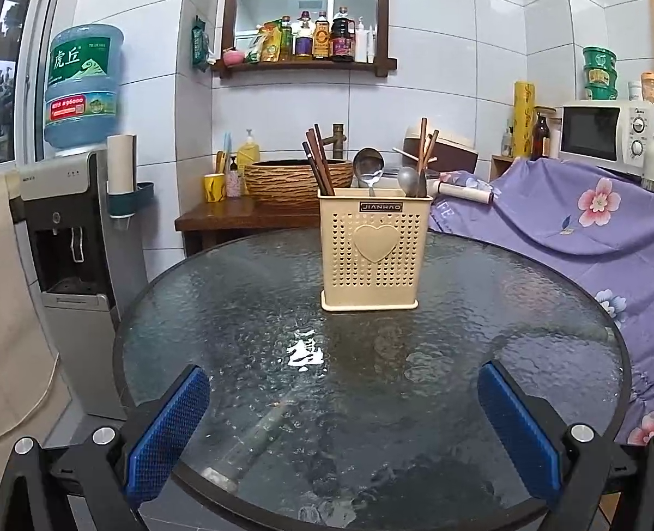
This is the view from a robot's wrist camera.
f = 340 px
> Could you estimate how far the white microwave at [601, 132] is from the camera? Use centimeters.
Approximately 77.5 centimetres.
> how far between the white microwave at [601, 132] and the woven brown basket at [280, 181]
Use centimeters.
approx 110.8 centimetres
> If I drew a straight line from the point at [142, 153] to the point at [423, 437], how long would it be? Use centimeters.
Just about 113.1 centimetres.
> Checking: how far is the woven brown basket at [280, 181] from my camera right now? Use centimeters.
That's 100.5 centimetres.
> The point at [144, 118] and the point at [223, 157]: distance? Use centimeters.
42.6 centimetres
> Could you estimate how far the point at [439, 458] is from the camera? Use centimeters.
Roughly 22.2 centimetres.
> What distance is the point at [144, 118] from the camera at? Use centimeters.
91.9 centimetres, roughly.
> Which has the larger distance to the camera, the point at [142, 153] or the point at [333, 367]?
The point at [142, 153] is further away.
